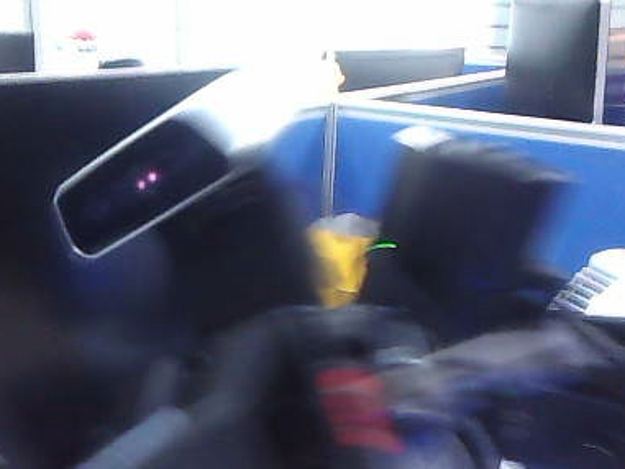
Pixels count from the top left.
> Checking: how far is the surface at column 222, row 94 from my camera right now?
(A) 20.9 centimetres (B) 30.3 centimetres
(A) 20.9 centimetres
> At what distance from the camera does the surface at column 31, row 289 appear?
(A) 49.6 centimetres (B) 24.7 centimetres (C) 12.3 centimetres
(A) 49.6 centimetres
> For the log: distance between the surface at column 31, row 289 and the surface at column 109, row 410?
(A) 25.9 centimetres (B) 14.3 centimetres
(B) 14.3 centimetres
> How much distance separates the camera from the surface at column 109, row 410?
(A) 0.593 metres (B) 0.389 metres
(A) 0.593 metres
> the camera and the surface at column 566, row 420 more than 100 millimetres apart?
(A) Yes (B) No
(A) Yes
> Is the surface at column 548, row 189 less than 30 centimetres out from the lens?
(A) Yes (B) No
(A) Yes
